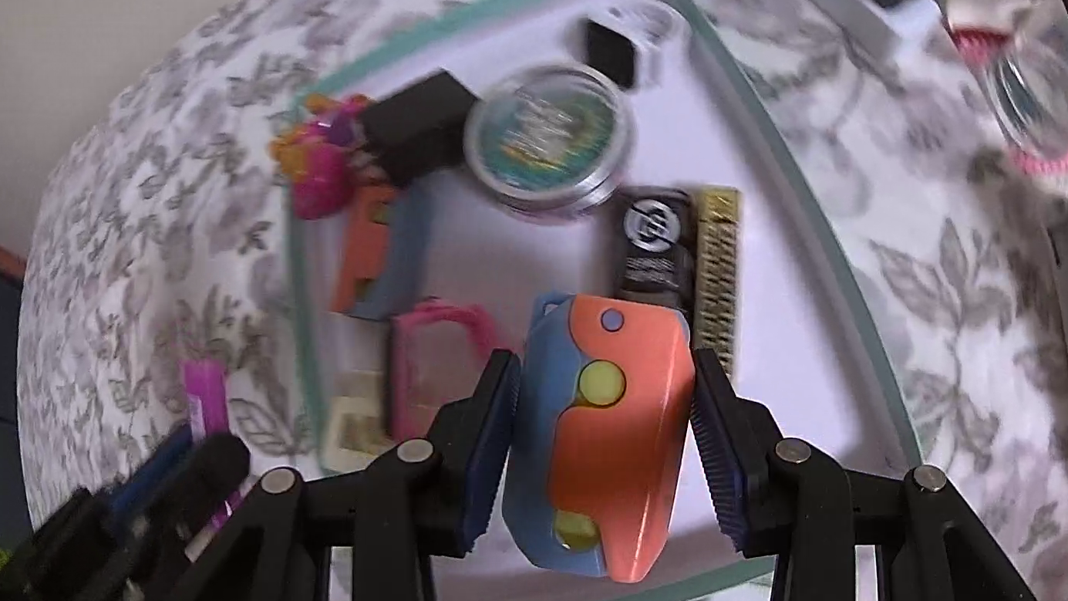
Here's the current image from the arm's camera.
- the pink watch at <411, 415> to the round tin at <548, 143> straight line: 119 mm
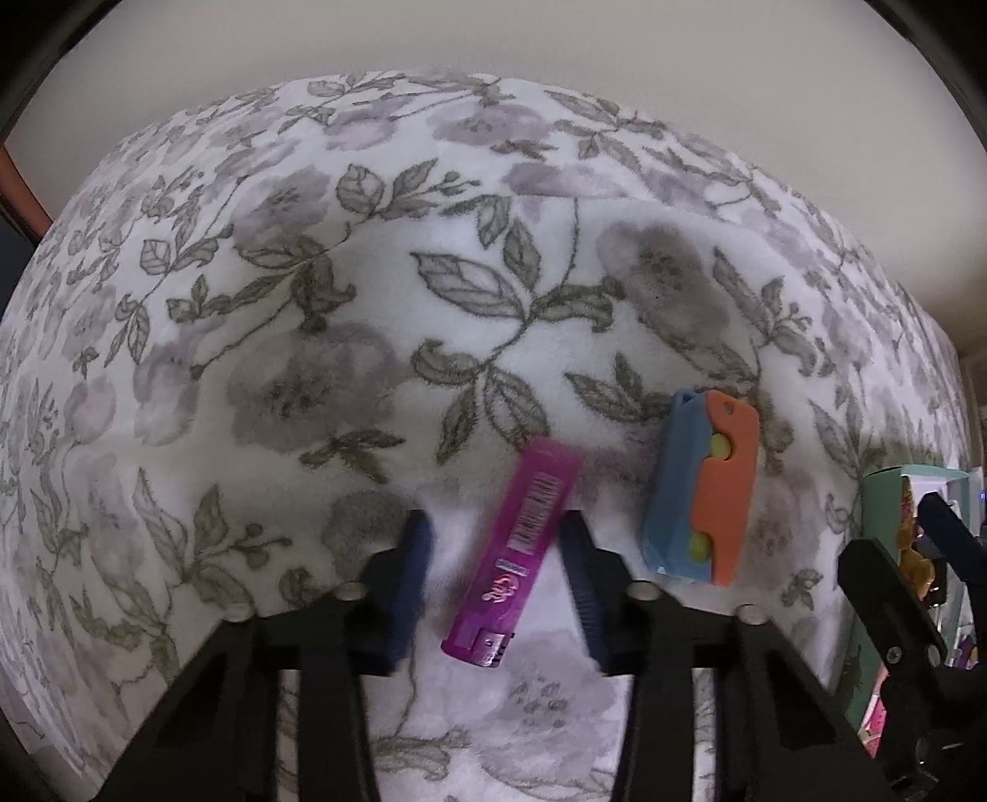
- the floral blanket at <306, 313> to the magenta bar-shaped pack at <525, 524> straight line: 123 mm
